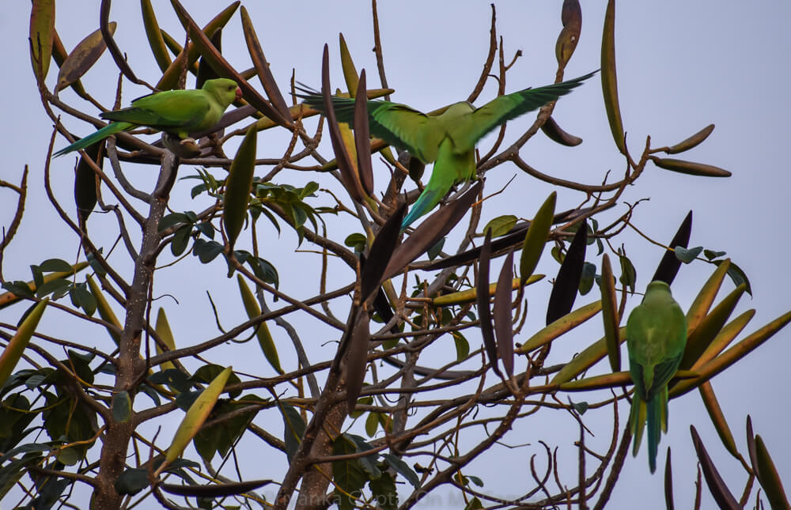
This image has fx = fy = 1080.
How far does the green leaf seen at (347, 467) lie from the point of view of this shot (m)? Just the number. 1.91
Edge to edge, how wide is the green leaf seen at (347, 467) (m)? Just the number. 0.05
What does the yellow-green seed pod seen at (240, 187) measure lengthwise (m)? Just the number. 0.17
